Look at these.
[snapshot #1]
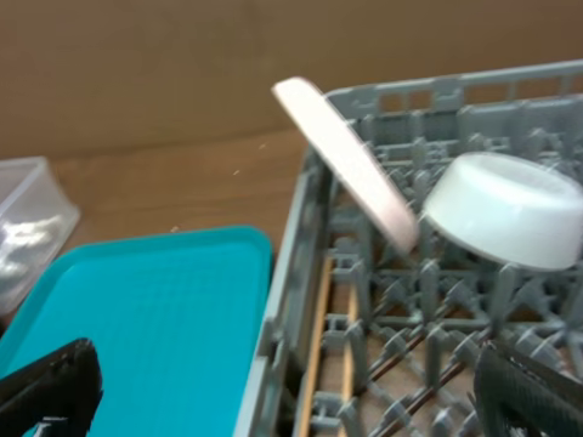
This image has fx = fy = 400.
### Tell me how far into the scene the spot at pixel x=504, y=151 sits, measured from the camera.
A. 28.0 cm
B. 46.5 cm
B

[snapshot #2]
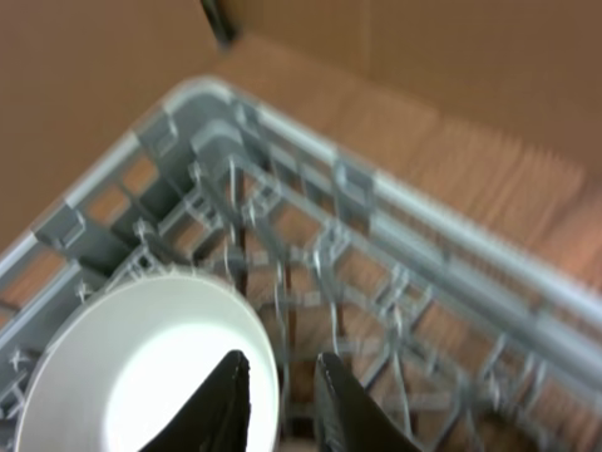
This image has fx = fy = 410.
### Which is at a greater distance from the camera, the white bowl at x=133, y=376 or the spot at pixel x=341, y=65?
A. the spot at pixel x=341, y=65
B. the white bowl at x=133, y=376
A

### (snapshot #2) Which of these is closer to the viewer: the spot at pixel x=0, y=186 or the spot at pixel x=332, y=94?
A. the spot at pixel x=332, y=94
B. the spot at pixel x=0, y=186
B

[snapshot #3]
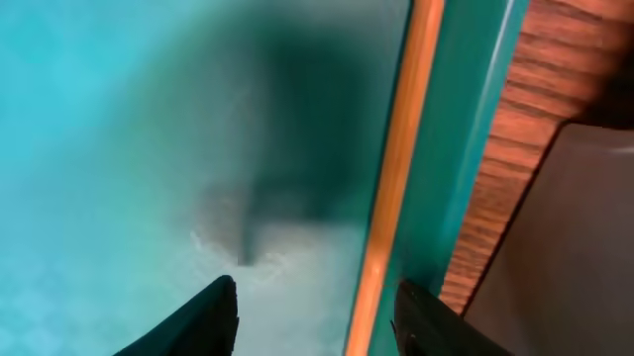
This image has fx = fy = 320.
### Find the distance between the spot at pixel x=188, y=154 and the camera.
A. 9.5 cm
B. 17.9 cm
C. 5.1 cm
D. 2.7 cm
A

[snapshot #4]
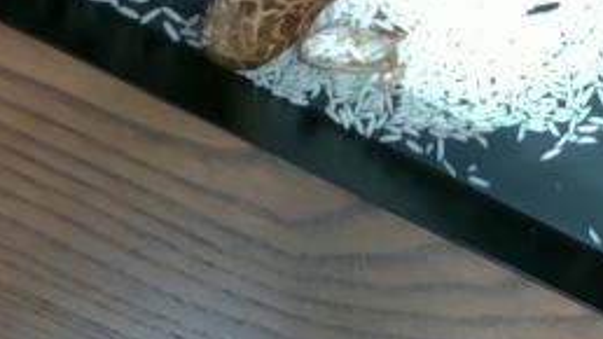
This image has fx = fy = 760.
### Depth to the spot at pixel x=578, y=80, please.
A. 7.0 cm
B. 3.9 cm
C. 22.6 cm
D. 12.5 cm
C

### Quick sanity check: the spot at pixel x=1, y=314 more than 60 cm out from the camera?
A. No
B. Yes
A

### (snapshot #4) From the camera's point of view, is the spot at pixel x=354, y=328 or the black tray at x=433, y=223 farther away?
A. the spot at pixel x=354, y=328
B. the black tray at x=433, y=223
A

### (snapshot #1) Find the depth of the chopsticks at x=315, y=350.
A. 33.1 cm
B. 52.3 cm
A

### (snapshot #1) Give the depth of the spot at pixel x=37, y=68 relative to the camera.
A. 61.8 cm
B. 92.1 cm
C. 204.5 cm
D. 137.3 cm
A

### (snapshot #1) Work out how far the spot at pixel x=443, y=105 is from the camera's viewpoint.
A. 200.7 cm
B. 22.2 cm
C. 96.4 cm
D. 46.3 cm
D

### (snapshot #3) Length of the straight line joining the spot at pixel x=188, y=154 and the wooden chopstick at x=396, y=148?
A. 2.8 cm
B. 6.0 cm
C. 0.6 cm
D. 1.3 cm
B

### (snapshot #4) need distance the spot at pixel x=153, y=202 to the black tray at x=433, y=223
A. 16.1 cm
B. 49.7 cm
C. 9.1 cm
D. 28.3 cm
C

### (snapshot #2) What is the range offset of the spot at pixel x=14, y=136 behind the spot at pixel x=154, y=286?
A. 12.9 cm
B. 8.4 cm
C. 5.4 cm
A

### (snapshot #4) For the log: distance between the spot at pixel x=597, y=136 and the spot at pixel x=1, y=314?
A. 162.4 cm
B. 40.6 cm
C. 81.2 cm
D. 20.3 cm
D

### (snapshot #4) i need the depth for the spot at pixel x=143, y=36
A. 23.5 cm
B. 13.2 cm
A

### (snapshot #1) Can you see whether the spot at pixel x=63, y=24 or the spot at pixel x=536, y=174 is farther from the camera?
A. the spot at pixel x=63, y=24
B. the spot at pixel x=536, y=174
A

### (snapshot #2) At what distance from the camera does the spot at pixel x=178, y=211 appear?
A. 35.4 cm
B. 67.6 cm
A

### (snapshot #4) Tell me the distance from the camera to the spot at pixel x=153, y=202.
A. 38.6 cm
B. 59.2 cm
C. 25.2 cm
C

